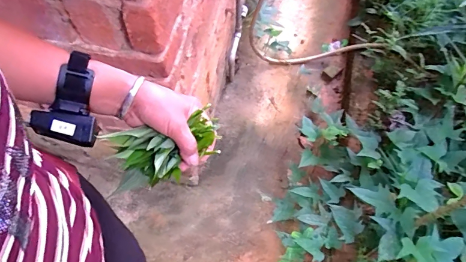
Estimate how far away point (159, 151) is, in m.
0.424
